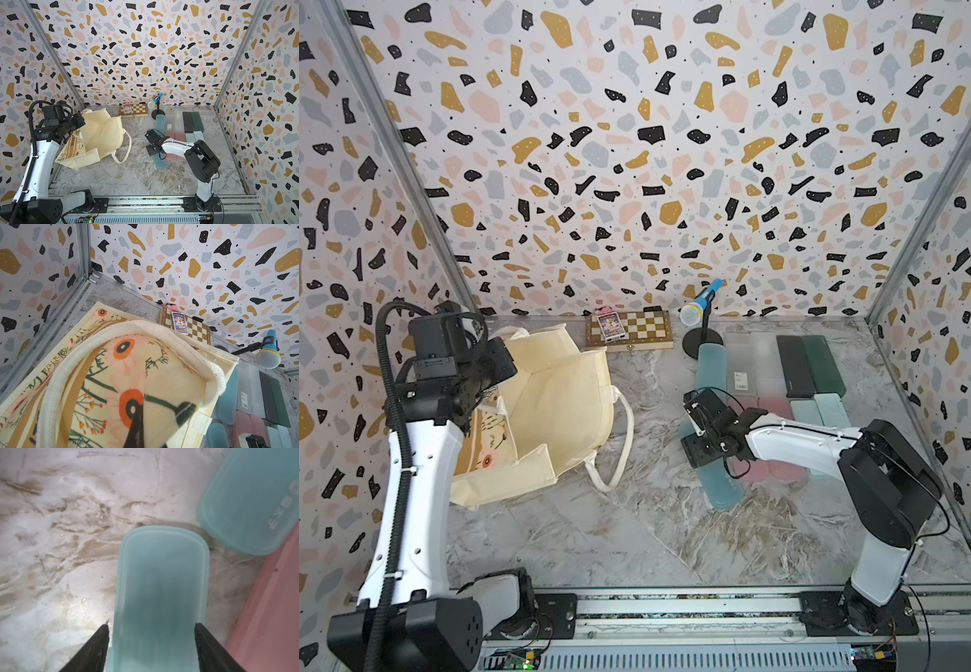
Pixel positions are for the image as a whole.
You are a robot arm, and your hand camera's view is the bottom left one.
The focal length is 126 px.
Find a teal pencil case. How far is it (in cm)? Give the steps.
Position in the image: (161, 568)
Opposite edges: (116, 596), (206, 606)
Apparent size = √((206 - 116)² + (606 - 596)²) = 91 px
Physical size ≈ 8.4 cm
Distance from the camera = focal length × physical size / apparent size = 126 × 8.4 / 91 = 11.6 cm
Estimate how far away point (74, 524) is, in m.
0.116
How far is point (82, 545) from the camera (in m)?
0.116
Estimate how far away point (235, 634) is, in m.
0.118
